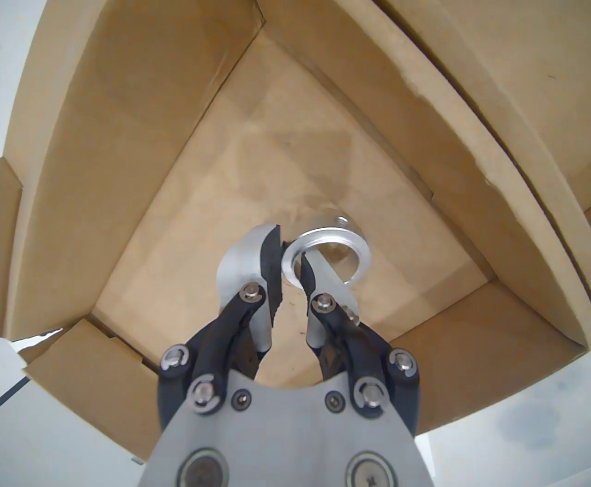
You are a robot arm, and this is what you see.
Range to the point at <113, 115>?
9.6 cm
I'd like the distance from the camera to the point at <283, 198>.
14.1 cm
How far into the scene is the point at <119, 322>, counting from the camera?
21.5 cm
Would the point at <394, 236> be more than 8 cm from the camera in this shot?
Yes
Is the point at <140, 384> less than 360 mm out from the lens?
Yes
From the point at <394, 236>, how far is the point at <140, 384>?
26.7 cm
